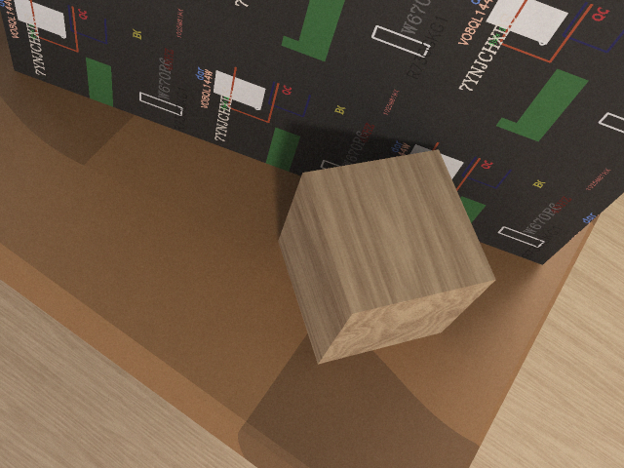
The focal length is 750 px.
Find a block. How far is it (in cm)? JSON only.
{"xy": [380, 253], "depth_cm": 19.0}
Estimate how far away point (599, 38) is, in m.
0.164
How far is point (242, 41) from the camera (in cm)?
19.8
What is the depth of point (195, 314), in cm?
21.5
